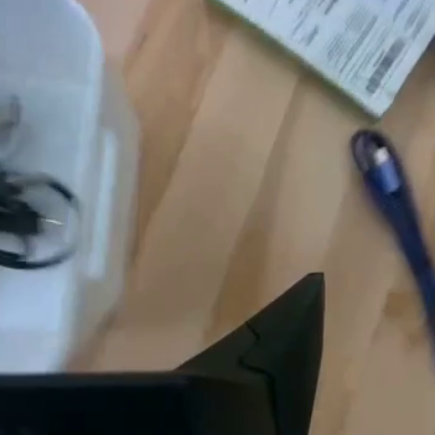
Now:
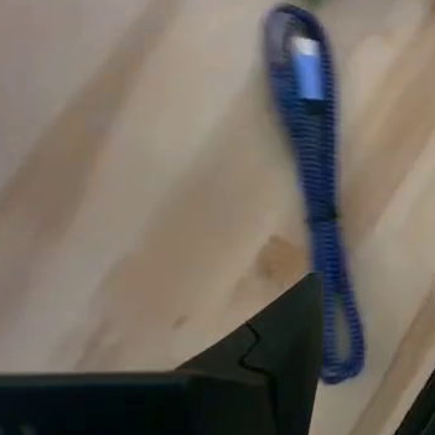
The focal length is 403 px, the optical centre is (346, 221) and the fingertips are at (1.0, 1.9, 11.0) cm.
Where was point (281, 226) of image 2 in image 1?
[394, 282]
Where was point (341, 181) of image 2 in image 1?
[425, 238]
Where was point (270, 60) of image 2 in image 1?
[361, 169]
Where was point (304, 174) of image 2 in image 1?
[401, 241]
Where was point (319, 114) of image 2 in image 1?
[399, 197]
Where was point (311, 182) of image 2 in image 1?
[408, 246]
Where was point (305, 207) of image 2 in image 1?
[407, 264]
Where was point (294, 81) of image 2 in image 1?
[379, 181]
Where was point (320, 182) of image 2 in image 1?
[413, 245]
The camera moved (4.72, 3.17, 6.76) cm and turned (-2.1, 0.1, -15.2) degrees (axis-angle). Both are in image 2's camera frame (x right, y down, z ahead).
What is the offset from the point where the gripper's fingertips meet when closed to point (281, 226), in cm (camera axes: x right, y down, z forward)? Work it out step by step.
Same point in image 1: (394, 282)
Lens distortion: small
With the camera's turn undone = (394, 282) rotated by (2.1, -0.1, 15.2) degrees = (377, 277)
Parallax in x = 377 - 281 = 96 px
Pixels from centre = 377 - 346 = 31 px
Depth = (focal length * move right - pixels from centre * move ahead) / parallax = (403 * 4.72 - 31 * 6.76) / 96 = (1902.16 - 209.56) / 96 = 1692.6 / 96 = 17.6 cm
Right of the camera = (x - centre x) * depth / focal length = (281 - 346) * 17.6 / 403 = -2.8 cm
Down from the camera = (y - centre y) * depth / focal length = (226 - 221) * 17.6 / 403 = 0.2 cm
From the fingertips = (right, down, depth) - fingertips = (-2.8, 0.2, 17.6) - (1.0, 1.9, 11.0) = (-3.8, -1.7, 6.6) cm
Would closing now pinch that exact spot? no
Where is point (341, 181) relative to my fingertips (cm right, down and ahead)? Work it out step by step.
Same point in image 1: (425, 238)
Lens distortion: small
With the camera's turn undone = (425, 238) rotated by (2.1, -0.1, 15.2) degrees = (419, 243)
Parallax in x = 419 - 341 = 78 px
Pixels from centre = 419 - 346 = 73 px
Depth = (focal length * move right - pixels from centre * move ahead) / parallax = (403 * 4.72 - 73 * 6.76) / 78 = (1902.16 - 493.48) / 78 = 1408.68 / 78 = 18.1 cm
Right of the camera = (x - centre x) * depth / focal length = (341 - 346) * 18.1 / 403 = -0.2 cm
Down from the camera = (y - centre y) * depth / focal length = (181 - 221) * 18.1 / 403 = -1.8 cm
From the fingertips = (right, down, depth) - fingertips = (-0.2, -1.8, 18.1) - (1.0, 1.9, 11.0) = (-1.2, -3.7, 7.1) cm
Would closing now pinch that exact spot? no
